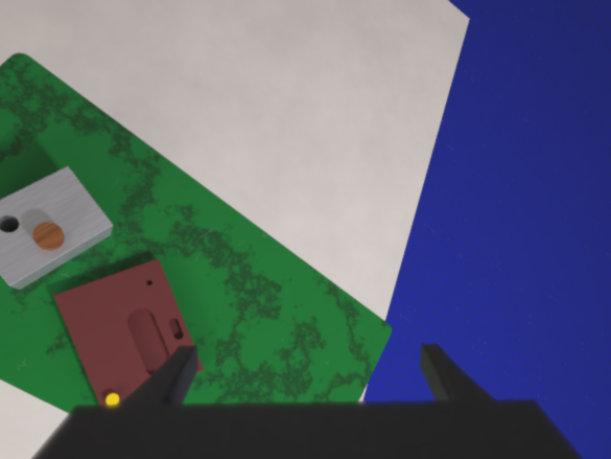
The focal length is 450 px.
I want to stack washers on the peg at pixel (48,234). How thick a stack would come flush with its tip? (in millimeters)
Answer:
approximately 16 mm
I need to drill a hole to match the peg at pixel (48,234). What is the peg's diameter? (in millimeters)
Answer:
approximately 21 mm
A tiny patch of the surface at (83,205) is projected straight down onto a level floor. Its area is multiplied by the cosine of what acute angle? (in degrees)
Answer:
approximately 0°
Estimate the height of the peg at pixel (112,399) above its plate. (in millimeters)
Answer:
approximately 6 mm
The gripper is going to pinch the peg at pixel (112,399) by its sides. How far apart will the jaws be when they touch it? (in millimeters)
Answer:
approximately 11 mm
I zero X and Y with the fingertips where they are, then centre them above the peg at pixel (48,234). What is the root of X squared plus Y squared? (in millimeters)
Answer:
approximately 122 mm
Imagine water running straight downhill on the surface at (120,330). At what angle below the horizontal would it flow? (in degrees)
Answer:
approximately 0°
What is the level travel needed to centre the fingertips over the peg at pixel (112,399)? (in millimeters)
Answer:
approximately 75 mm
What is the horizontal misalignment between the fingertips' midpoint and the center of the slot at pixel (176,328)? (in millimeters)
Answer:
approximately 15 mm
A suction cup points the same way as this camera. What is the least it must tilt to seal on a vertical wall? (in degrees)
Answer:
approximately 63°
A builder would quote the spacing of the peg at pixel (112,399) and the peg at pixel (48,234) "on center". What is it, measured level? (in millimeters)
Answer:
approximately 150 mm
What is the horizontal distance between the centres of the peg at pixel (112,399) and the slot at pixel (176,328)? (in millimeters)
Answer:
approximately 82 mm
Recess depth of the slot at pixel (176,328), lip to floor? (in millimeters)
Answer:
approximately 7 mm
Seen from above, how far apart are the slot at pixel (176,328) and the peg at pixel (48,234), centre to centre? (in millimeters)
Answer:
approximately 134 mm
